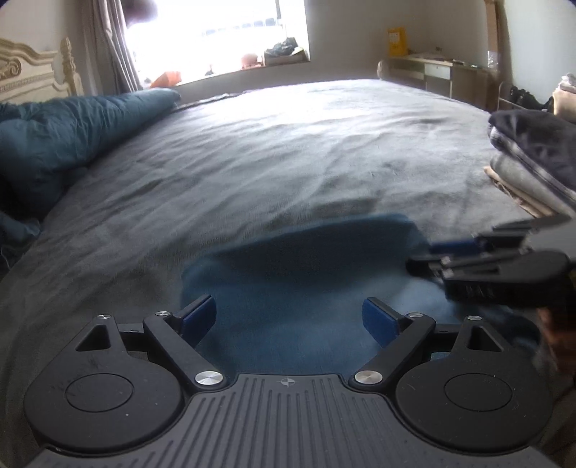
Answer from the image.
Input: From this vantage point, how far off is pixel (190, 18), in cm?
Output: approx. 185.9 cm
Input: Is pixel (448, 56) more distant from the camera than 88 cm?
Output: yes
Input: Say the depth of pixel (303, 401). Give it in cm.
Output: approx. 5.4 cm
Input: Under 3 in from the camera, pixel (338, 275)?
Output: no
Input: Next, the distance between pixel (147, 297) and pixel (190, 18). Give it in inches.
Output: approx. 112.6 in
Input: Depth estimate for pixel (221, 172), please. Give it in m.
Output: approx. 0.480 m
